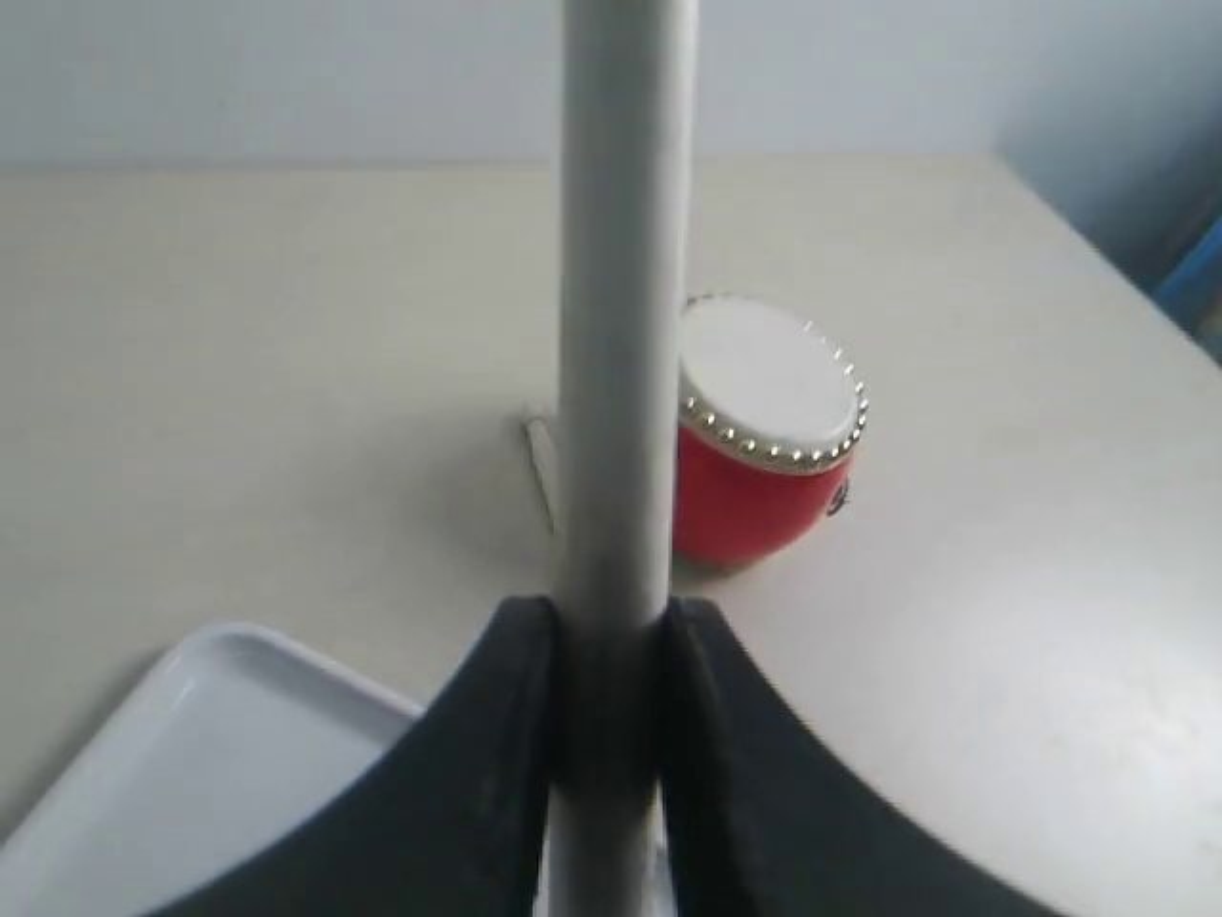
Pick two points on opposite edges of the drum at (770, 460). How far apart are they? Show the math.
Physical size ~ 13.5 cm
Opposite edges: (768, 552), (775, 308)
Size in pixels = sqrt((775 - 768)**2 + (552 - 308)**2) = 244 px
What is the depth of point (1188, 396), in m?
0.809
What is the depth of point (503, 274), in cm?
64.4
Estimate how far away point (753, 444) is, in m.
0.454
